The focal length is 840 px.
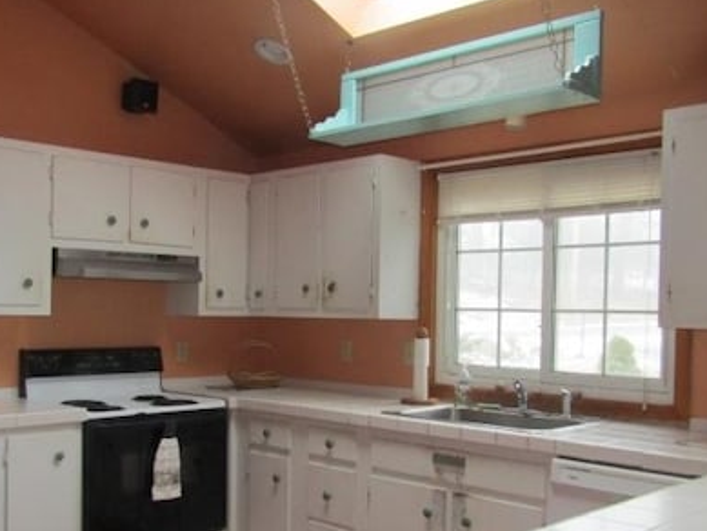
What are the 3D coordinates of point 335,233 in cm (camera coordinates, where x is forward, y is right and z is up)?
(411, -9, 15)

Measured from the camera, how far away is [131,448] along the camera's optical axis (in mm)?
3558

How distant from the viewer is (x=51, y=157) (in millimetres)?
3725

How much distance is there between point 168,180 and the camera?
417 cm

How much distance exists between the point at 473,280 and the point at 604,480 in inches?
59.8

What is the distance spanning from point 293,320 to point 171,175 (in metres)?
1.09

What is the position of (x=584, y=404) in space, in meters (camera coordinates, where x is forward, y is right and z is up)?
(3.55, 0.97, -0.59)

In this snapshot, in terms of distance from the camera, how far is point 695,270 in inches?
112

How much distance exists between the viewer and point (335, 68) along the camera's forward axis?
13.0 ft

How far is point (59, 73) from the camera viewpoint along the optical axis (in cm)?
407

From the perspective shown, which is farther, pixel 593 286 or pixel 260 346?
pixel 260 346

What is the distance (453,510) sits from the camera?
10.4 feet

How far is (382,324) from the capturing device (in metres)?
4.29

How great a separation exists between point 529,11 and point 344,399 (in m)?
1.92

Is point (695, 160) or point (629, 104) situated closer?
point (695, 160)

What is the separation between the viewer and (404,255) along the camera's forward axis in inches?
160

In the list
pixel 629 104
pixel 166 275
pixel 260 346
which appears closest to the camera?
pixel 629 104

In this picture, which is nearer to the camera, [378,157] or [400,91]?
[400,91]

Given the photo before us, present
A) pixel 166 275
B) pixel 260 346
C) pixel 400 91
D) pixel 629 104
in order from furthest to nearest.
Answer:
pixel 260 346
pixel 166 275
pixel 629 104
pixel 400 91

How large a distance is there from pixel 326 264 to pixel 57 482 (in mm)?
1608

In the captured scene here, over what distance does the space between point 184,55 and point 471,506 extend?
99.5 inches

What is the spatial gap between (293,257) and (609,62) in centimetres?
178

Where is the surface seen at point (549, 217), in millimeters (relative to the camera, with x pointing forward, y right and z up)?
(3746, 856, 206)
